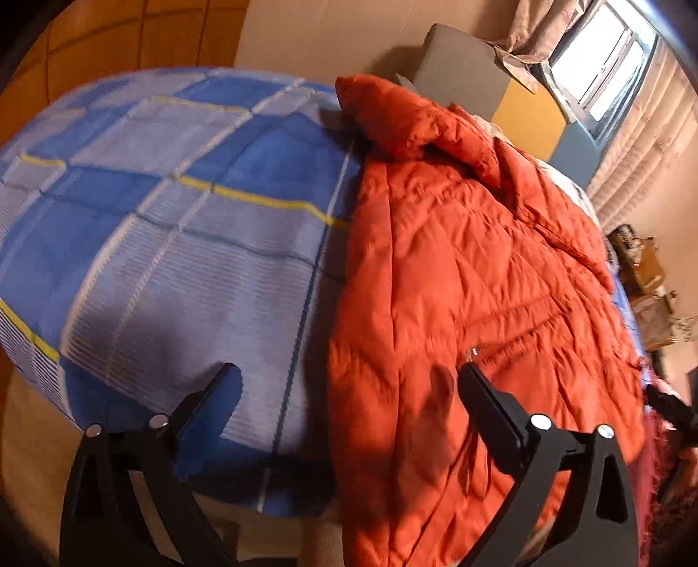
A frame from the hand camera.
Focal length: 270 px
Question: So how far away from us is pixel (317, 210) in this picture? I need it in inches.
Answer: approx. 7.0 inches

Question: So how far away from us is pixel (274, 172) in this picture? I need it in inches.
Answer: approx. 7.4 inches

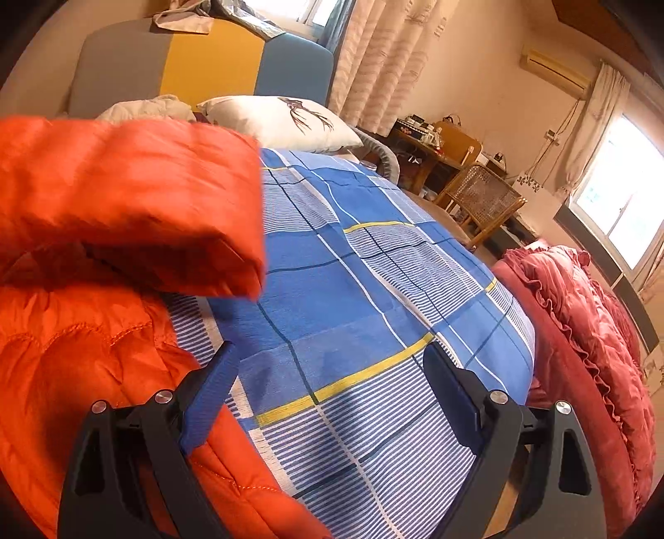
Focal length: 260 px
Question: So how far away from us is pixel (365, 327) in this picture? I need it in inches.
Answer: approx. 7.2 inches

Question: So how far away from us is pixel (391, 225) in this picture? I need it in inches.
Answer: approx. 12.8 inches

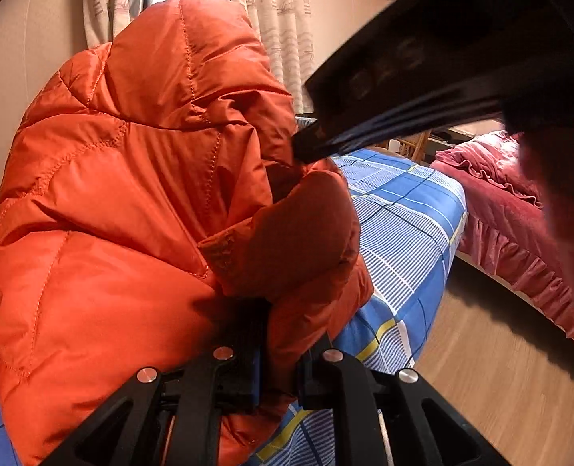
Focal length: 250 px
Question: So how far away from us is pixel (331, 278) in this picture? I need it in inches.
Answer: approx. 3.1 inches

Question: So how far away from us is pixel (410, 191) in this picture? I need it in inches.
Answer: approx. 16.3 inches

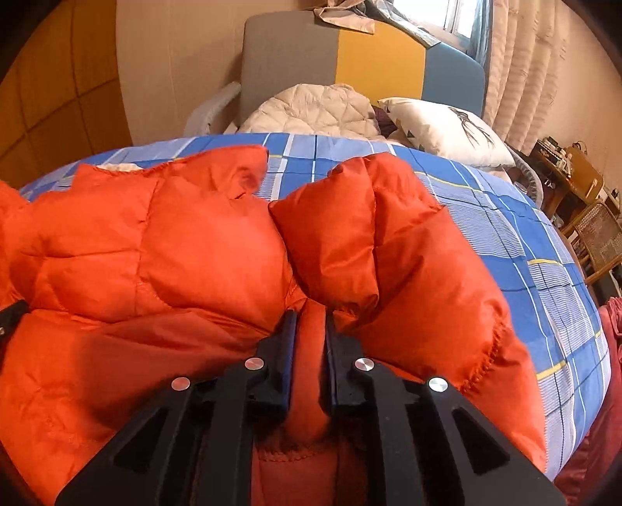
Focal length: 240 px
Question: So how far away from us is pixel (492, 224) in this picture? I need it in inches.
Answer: approx. 10.3 inches

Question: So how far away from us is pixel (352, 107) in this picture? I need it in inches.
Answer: approx. 25.6 inches

